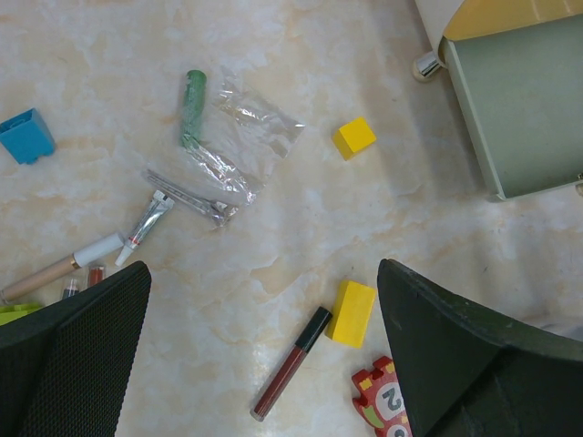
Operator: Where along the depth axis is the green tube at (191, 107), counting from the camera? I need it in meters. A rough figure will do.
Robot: 0.34 meters.
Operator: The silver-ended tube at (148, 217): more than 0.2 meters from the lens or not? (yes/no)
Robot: Yes
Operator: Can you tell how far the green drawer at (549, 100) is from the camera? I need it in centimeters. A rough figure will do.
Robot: The depth is 40 centimeters.
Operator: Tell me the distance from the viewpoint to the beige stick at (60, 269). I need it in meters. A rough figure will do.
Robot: Around 0.31 meters.
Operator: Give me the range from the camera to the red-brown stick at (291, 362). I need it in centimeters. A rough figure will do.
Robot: Depth: 32 centimeters.
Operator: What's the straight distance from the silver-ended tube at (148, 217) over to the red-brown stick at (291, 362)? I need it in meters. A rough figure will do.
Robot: Somewhere around 0.17 meters.
